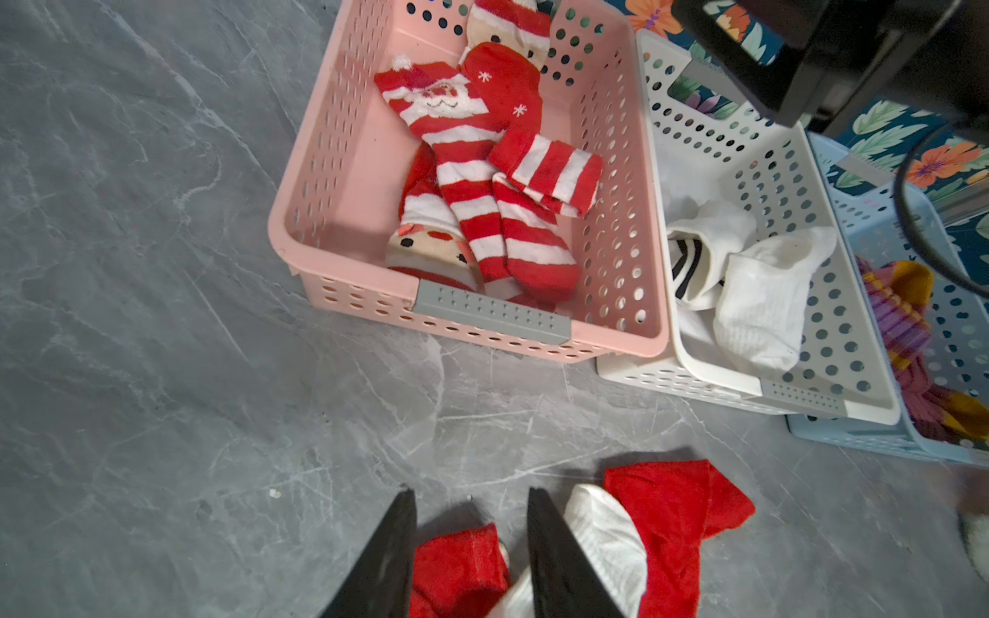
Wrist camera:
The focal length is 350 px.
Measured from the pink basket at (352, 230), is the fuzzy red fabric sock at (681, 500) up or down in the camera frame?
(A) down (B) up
(A)
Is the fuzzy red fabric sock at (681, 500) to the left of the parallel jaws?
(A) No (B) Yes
(A)
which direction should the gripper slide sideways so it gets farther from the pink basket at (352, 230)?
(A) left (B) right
(B)
